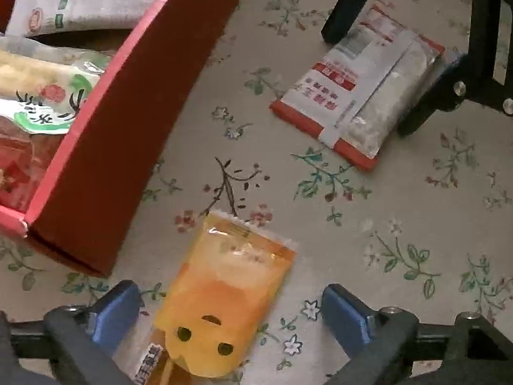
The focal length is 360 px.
**Does the orange snack packet surpass 70 mm in width? Return a boolean.**
false

**The orange snack packet — depth?**
It's 147 mm away.

